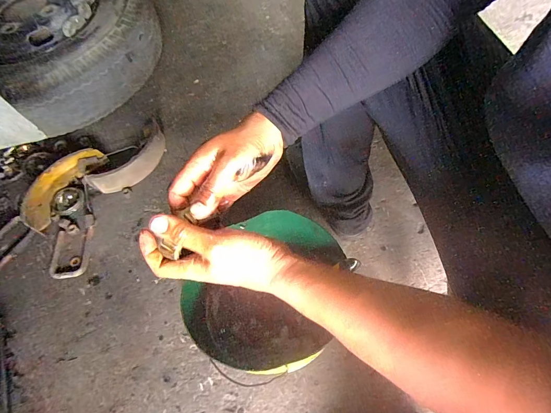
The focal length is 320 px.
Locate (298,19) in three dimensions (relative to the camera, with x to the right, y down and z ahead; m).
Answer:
(0.085, -0.704, 1.215)

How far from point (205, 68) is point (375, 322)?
1071 millimetres

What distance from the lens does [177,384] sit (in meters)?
0.641

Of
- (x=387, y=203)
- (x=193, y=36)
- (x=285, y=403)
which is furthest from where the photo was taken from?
(x=193, y=36)

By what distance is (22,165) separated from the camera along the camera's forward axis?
936 mm

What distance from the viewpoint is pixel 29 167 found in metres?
0.945

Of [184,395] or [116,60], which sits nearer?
[184,395]

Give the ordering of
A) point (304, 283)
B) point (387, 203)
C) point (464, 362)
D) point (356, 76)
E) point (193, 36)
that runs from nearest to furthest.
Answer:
1. point (464, 362)
2. point (304, 283)
3. point (356, 76)
4. point (387, 203)
5. point (193, 36)

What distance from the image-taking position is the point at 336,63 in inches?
14.03

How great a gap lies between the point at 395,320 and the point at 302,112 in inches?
9.38

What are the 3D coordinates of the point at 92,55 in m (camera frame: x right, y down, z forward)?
(-0.496, -0.408, 0.876)

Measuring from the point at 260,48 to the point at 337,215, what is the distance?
0.768 meters

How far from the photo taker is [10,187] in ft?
3.014

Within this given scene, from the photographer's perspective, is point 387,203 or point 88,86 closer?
point 387,203

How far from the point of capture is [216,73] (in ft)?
3.605

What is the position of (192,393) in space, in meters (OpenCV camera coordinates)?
(-0.162, 0.365, 0.631)

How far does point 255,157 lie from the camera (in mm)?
345

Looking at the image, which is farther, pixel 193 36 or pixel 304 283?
pixel 193 36

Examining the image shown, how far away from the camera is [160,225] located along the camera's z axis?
1.052 ft

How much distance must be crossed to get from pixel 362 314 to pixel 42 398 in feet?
2.369

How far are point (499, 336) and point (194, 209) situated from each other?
0.285 m

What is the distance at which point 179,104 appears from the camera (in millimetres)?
1003

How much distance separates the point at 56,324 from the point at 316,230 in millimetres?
616
